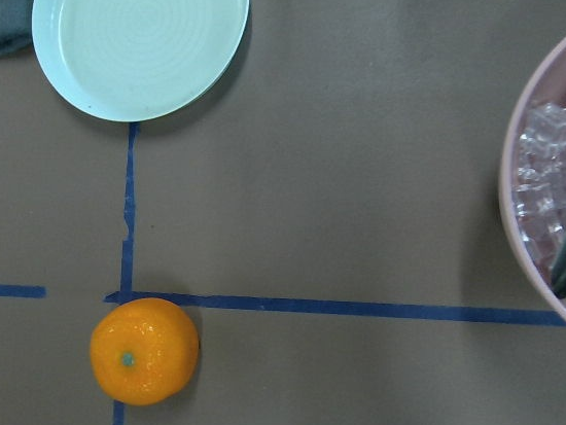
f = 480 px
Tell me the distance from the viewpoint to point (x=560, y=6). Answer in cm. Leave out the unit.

34.1

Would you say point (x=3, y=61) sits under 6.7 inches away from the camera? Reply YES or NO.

NO

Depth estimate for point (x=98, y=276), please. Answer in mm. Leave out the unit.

384

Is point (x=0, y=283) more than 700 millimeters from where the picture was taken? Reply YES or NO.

NO

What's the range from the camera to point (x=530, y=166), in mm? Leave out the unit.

298

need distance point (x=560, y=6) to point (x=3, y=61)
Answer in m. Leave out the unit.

0.449

